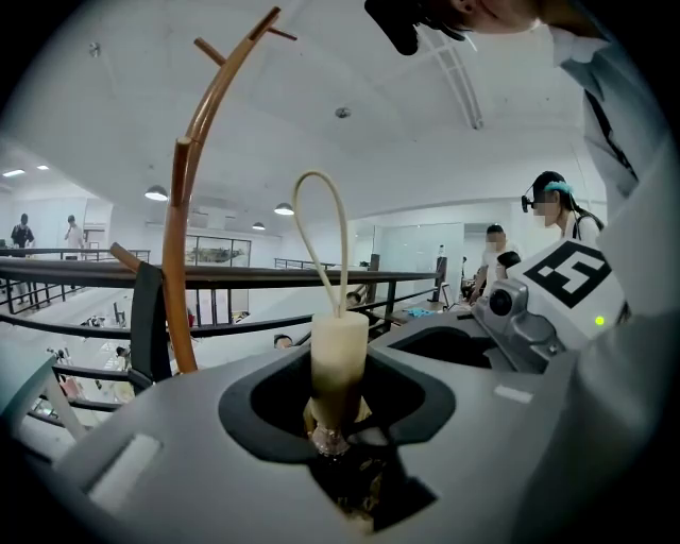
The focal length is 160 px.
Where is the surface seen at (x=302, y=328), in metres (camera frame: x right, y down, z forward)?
(-0.570, 0.973, 2.460)

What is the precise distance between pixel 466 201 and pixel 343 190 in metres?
2.748

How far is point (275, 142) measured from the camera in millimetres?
2758

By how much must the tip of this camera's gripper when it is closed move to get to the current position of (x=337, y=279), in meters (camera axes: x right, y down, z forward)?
(-0.010, 0.005, 0.713)

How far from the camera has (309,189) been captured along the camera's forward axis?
4.362m

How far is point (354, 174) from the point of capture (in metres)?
3.510

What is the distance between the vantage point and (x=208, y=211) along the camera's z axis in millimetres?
4445

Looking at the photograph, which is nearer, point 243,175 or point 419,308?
point 419,308

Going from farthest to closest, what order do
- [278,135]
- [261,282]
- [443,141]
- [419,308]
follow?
[278,135], [443,141], [419,308], [261,282]

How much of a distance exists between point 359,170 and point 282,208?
2.124 m

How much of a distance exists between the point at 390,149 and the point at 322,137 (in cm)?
142.0

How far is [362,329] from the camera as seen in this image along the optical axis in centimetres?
9.3

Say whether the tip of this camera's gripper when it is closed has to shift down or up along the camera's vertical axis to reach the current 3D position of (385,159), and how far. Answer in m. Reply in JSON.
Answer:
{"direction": "up", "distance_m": 2.339}

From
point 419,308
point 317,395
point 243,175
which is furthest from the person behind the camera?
point 243,175

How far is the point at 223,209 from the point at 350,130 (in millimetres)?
4817

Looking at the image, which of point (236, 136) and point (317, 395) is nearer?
point (317, 395)

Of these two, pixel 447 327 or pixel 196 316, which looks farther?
pixel 196 316

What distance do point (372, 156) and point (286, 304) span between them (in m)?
3.506

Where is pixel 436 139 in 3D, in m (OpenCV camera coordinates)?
(1.759, -2.309, 2.136)

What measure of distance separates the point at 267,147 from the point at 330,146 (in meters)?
1.396

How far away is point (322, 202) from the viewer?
168.40 inches

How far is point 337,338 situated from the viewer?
88 mm

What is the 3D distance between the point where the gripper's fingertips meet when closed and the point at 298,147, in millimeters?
4005

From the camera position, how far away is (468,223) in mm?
3334

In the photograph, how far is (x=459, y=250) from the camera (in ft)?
11.450

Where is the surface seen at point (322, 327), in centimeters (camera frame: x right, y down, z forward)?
(-0.9, 3.5, 9.1)

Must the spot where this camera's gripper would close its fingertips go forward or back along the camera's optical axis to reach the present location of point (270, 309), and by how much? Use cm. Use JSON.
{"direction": "forward", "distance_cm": 207.7}
